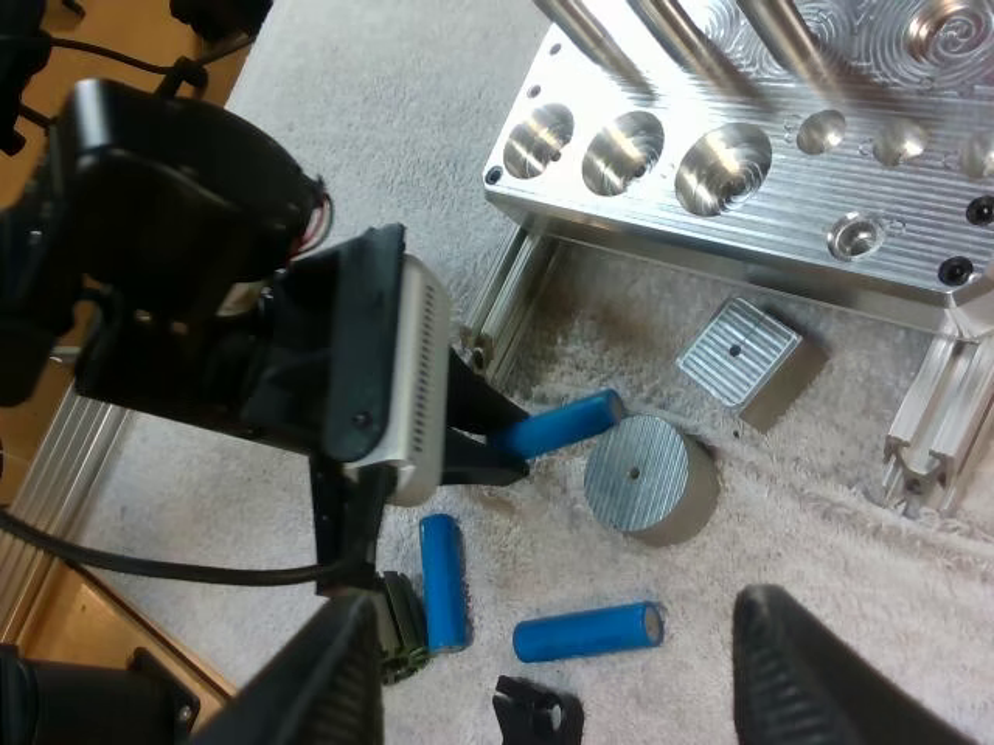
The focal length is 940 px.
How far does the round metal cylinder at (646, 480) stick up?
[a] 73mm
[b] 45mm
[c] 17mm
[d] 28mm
d
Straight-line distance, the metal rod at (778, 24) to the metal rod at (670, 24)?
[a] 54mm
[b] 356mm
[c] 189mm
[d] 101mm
a
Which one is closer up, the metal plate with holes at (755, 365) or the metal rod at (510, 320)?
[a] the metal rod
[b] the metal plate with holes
b
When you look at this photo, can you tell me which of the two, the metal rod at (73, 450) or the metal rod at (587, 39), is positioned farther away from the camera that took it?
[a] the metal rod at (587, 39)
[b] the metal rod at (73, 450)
b
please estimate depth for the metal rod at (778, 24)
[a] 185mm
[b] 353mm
b
